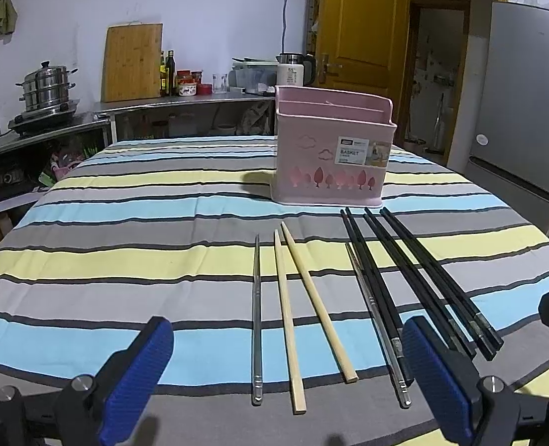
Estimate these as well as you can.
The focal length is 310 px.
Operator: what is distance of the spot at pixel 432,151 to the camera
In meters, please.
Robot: 3.547 meters.
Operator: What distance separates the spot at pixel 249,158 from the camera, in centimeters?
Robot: 51.8 centimeters.
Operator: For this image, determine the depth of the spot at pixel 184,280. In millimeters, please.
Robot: 241 millimeters.
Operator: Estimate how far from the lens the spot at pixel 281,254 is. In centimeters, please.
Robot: 28.1 centimeters.
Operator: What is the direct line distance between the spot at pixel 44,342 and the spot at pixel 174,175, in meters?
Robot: 0.315 meters.
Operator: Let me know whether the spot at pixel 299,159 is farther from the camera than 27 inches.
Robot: No.
